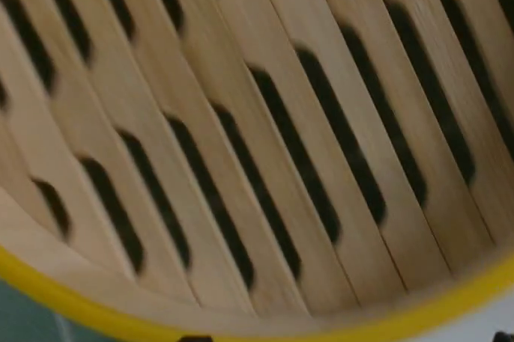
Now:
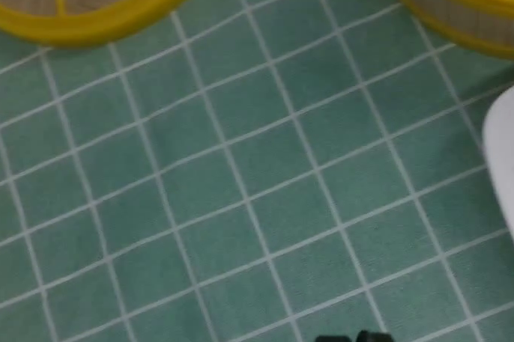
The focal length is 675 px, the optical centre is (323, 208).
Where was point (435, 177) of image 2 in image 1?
out of view
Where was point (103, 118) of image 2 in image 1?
out of view
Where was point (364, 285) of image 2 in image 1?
out of view
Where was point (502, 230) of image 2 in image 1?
out of view
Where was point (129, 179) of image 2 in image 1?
out of view
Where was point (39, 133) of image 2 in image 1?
out of view
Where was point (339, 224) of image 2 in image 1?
out of view
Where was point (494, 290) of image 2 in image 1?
out of view
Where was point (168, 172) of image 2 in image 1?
out of view
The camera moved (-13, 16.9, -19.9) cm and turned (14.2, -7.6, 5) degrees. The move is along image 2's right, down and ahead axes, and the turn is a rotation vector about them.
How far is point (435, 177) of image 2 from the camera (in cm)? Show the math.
In image 1: out of view, so can't triangulate
Estimated depth ≈ 40.5 cm
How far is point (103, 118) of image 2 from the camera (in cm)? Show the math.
In image 1: out of view, so can't triangulate
Estimated depth ≈ 45.4 cm
